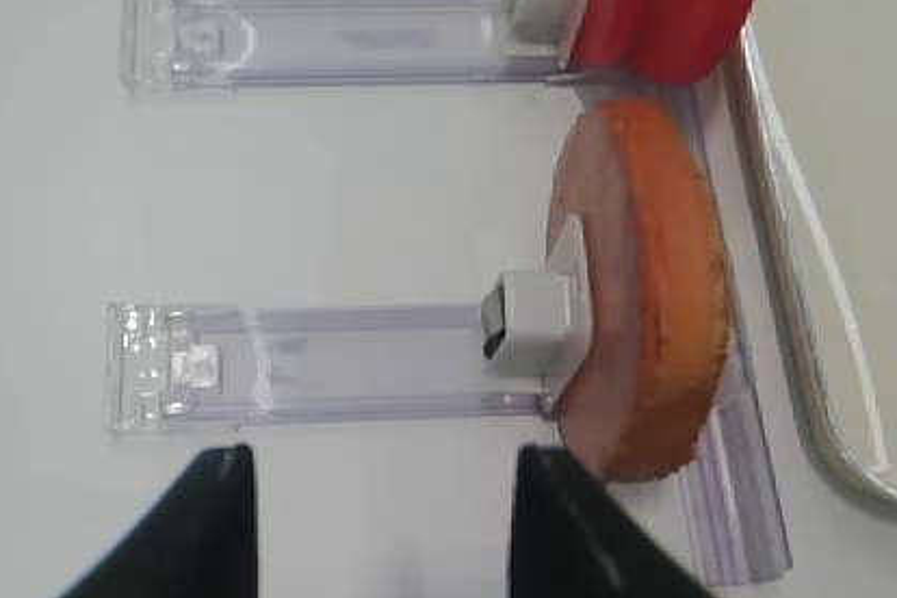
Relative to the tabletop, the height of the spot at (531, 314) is 4 cm.
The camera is 30 cm above the tabletop.
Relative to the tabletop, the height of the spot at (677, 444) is 7 cm.
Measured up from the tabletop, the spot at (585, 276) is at 6 cm.
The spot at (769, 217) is 0 cm above the tabletop.
